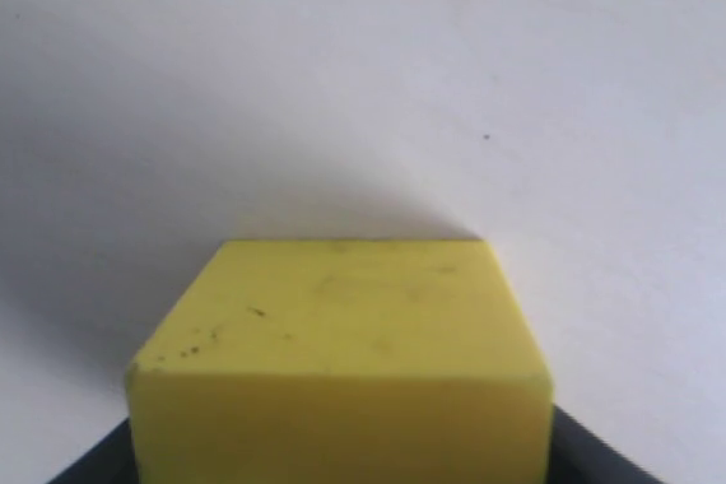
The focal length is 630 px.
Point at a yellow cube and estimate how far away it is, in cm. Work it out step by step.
Position in the image: (340, 399)
Edges: (131, 418), (550, 418)
Size in the image = 550 - 131 = 419 px
Actual size ≈ 5.9 cm
Depth = focal length * actual size / size in the image = 630 * 5.9 / 419 = 8.9 cm
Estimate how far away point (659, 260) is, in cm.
14.0
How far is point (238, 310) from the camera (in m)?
0.105
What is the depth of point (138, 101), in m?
0.135
